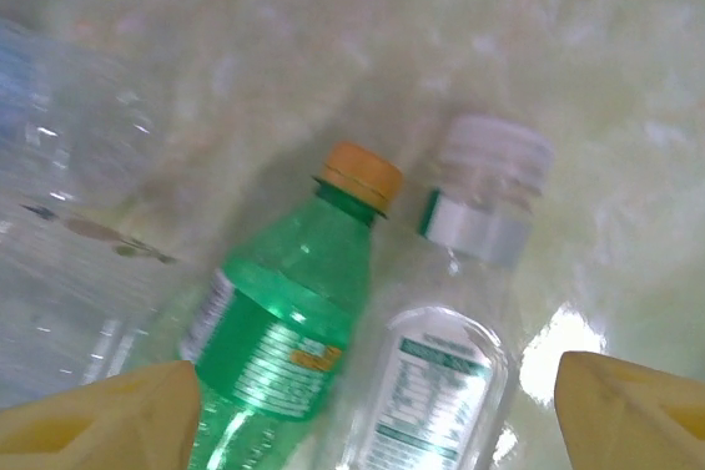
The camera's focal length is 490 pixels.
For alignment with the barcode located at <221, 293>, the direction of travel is left.
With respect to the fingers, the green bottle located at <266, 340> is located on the left.
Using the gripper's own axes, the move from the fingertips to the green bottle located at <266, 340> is 3 centimetres left, 4 centimetres down and 5 centimetres forward.
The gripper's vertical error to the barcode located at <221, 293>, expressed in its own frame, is 3 centimetres down.
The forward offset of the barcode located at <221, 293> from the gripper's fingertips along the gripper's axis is 6 centimetres.
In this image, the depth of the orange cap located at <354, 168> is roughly 18 centimetres.
